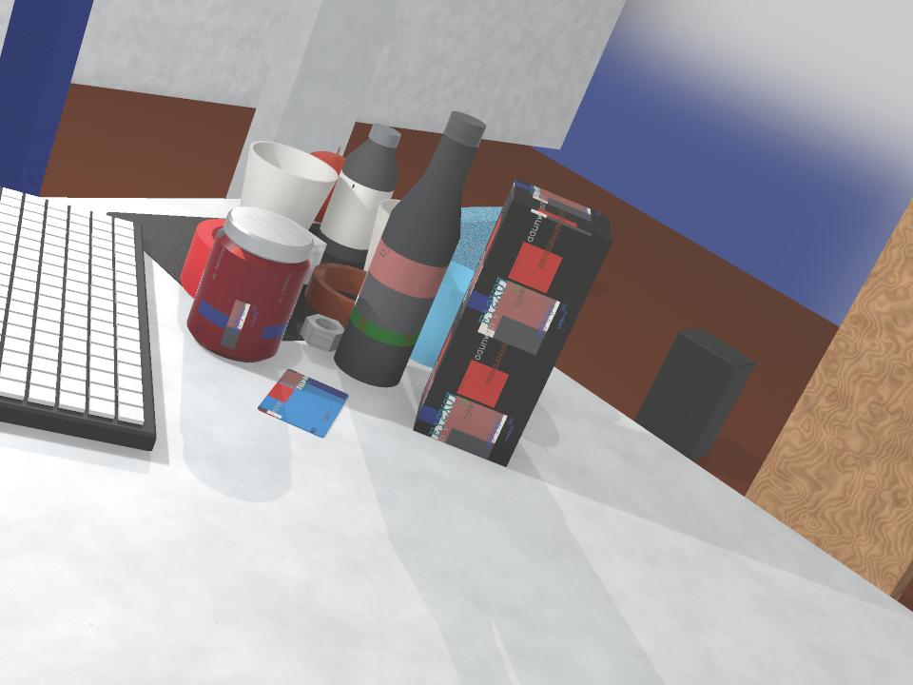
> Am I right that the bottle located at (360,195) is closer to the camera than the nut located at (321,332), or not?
nope
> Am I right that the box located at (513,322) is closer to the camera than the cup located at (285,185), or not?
yep
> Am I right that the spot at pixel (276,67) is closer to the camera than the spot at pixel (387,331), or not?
nope
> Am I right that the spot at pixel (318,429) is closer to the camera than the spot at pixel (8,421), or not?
nope
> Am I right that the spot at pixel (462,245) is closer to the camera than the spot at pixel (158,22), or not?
yep
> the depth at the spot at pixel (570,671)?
78.4 centimeters
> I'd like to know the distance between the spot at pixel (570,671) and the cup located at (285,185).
57.8 centimeters
